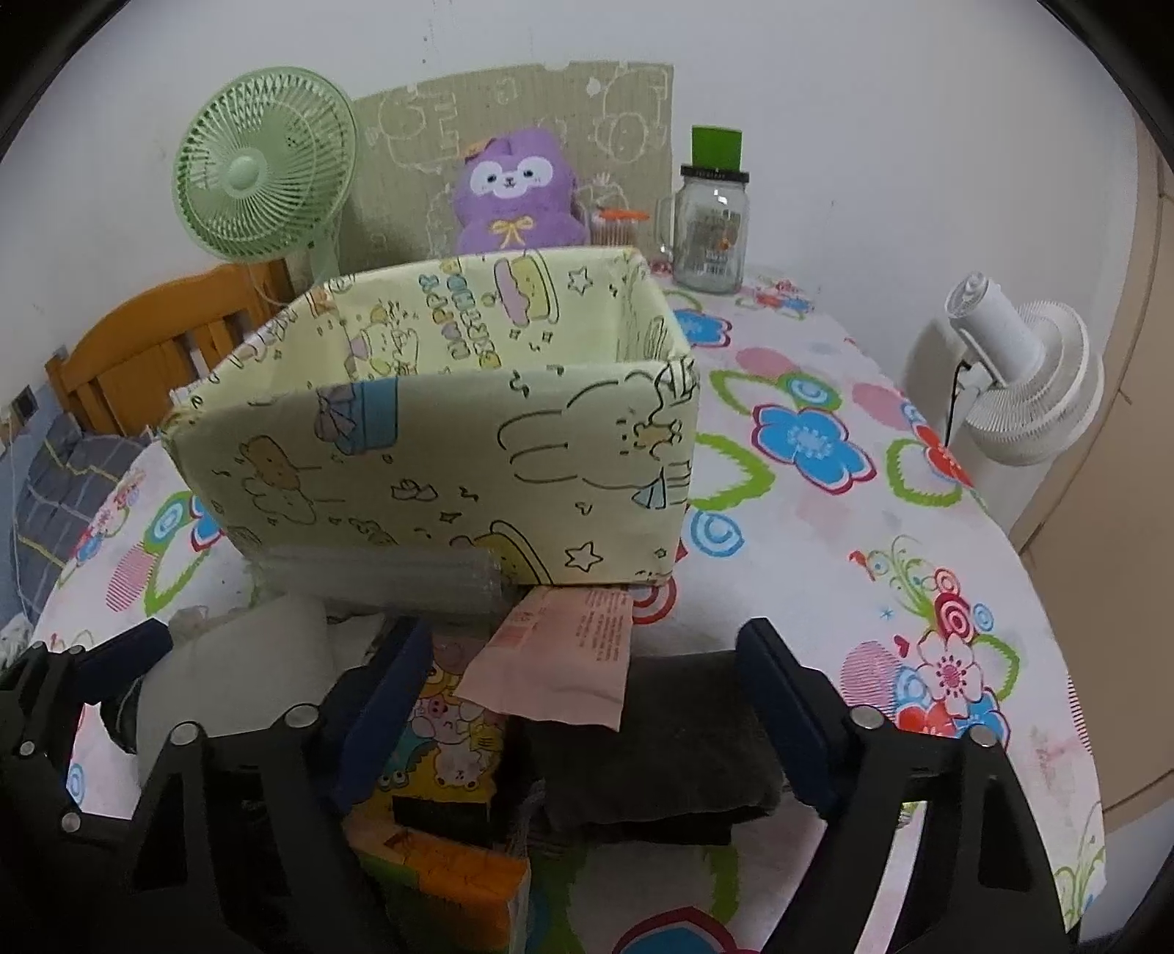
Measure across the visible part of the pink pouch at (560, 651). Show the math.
Real size ≈ 3.8 cm
Edges: (488, 643), (629, 660)
Size in pixels = √((629 - 488)² + (660 - 643)²) = 142 px
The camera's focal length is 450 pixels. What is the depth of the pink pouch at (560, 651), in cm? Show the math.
Depth = focal length · real size / size in pixels = 450 · 3.8 / 142 = 12.0 cm
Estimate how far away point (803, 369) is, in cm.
31.2
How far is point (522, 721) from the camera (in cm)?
12.0
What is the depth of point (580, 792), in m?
0.094
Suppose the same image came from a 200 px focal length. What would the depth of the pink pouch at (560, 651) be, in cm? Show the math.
Depth = focal length · real size / size in pixels = 200 · 3.8 / 142 = 5.4 cm
